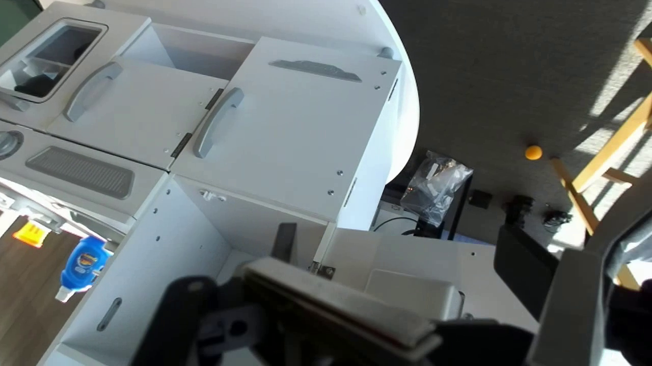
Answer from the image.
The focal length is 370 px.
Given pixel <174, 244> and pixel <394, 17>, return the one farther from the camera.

Pixel <394, 17>

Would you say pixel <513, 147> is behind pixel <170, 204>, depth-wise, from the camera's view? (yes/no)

Yes

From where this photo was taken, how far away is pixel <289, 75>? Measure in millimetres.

About 606 millimetres

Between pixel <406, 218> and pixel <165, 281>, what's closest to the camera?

Pixel <165, 281>

